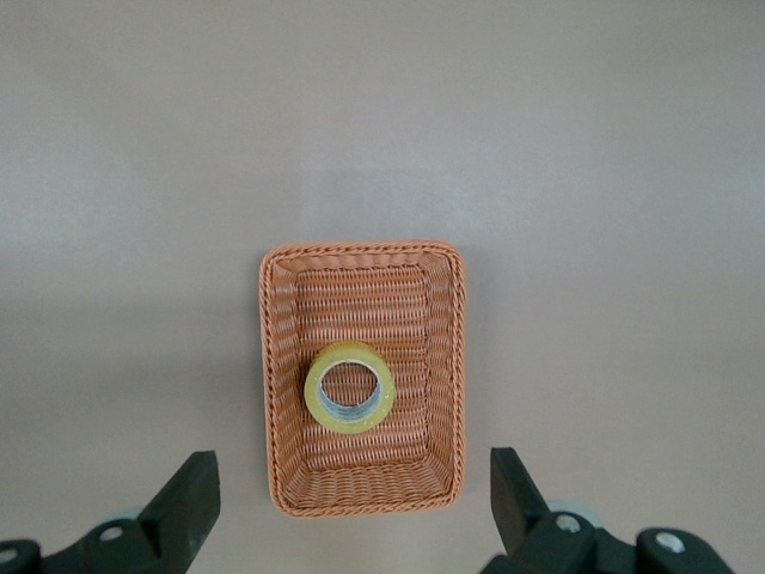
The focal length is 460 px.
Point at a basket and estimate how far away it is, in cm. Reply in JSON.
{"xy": [389, 295], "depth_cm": 61.2}
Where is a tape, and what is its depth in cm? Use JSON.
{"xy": [354, 419], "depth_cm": 59.3}
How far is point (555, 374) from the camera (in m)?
0.640
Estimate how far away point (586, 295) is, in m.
0.632
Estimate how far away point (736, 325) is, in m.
0.648
